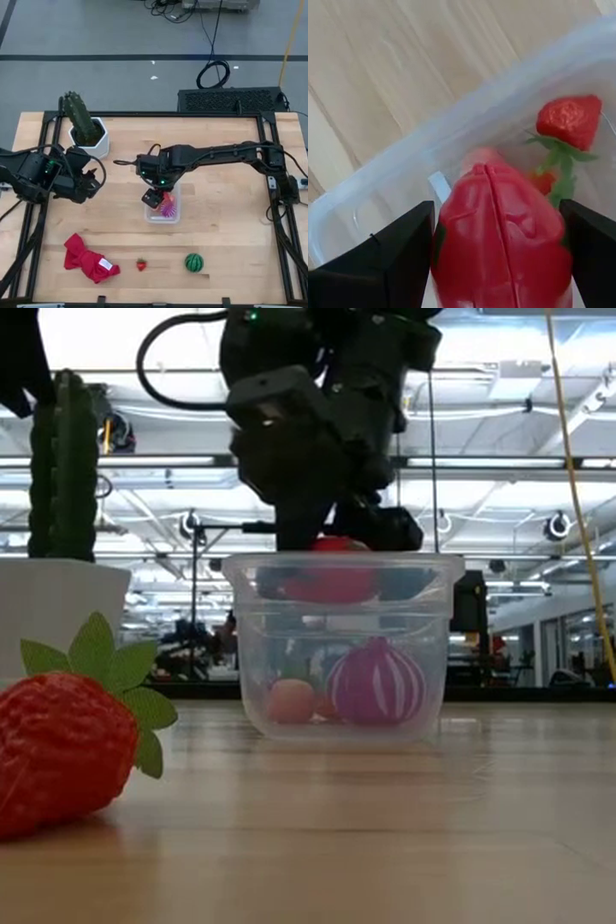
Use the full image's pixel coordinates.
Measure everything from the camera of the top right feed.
how far is the hand from the small strawberry seen at 566,120 at the finger tips
(in m) Round it.
Answer: About 0.06 m
